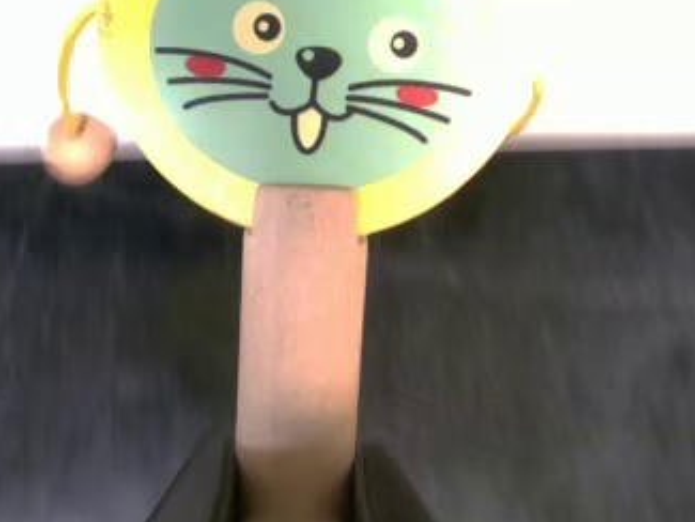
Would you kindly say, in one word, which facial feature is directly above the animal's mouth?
Nose
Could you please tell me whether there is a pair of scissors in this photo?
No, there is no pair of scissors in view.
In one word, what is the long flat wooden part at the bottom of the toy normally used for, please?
Holding
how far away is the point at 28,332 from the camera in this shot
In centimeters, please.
Around 23.8 centimeters.
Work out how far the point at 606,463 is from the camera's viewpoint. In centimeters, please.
Around 27.6 centimeters.
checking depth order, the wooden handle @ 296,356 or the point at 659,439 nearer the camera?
The wooden handle @ 296,356.
